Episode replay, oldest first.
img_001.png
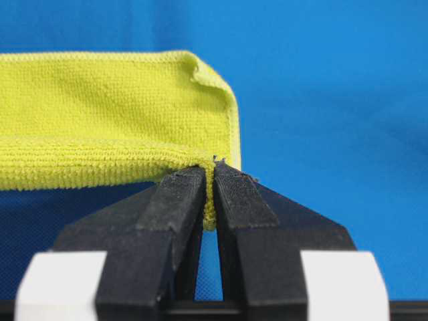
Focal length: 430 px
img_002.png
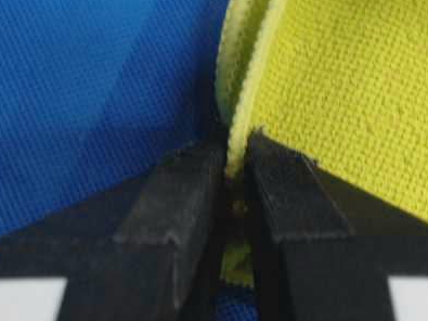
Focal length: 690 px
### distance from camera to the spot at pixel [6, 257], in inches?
3.2 in

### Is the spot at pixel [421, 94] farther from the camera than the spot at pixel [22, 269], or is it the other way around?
The spot at pixel [421, 94]

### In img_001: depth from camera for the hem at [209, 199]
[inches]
5.7 in

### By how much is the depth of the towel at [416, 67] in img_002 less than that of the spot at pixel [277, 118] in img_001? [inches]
2.9 in

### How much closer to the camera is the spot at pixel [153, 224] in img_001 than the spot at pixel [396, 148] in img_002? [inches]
1.8 in

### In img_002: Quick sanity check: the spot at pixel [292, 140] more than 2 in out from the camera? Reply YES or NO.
YES

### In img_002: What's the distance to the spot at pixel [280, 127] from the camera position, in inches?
5.4 in

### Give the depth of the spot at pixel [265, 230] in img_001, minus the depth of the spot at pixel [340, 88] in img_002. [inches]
-1.9 in

